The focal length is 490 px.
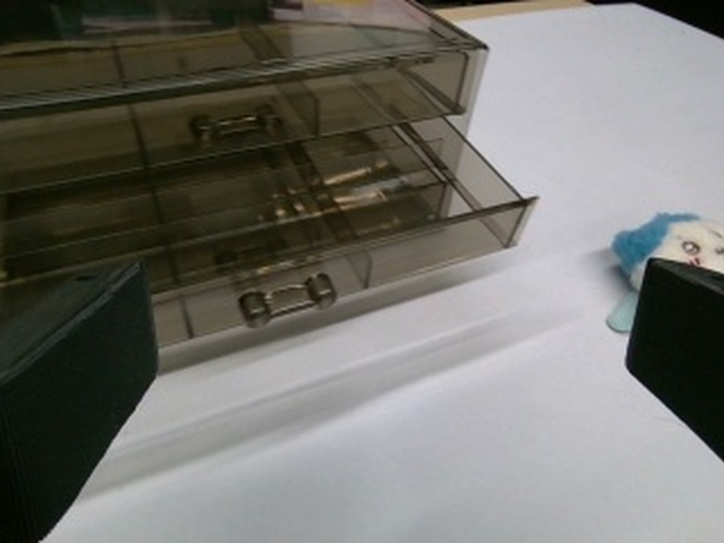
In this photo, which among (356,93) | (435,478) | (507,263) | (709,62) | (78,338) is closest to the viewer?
(78,338)

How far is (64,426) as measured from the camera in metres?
0.066

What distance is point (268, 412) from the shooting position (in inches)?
7.98

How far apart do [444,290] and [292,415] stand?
3.99 inches

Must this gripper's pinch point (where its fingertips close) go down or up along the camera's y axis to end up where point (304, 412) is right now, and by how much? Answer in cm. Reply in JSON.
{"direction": "down", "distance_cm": 5.7}

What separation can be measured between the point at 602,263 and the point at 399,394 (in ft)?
0.486

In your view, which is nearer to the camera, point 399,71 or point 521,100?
point 399,71

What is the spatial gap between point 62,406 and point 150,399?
0.149 m

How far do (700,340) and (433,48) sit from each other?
177 mm

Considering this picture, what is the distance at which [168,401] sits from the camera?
203 mm

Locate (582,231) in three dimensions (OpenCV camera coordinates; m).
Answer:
(0.133, -0.024, 0.295)

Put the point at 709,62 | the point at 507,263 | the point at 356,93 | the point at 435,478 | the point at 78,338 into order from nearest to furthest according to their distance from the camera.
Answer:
the point at 78,338
the point at 435,478
the point at 356,93
the point at 507,263
the point at 709,62

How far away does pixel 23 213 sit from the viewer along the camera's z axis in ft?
0.766

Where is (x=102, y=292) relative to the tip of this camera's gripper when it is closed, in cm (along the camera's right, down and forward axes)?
(-5.0, 0.1, -3.6)

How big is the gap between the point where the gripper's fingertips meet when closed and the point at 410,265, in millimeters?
97

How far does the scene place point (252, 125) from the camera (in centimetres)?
19.3

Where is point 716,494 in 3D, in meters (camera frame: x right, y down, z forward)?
(0.137, 0.086, 0.189)

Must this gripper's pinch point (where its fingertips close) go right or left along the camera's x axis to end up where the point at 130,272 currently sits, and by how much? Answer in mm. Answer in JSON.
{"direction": "left", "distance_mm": 49}

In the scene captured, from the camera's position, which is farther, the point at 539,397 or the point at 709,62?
the point at 709,62

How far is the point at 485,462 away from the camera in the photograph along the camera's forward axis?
0.193 meters

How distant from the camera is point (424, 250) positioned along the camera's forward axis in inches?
8.00

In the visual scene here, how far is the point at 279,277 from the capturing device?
7.06 inches

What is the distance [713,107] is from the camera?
1.423 ft

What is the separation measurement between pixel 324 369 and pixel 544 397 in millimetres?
97

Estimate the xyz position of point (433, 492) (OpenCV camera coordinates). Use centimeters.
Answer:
(2.7, 8.3, 18.4)

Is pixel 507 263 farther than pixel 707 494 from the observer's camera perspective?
Yes
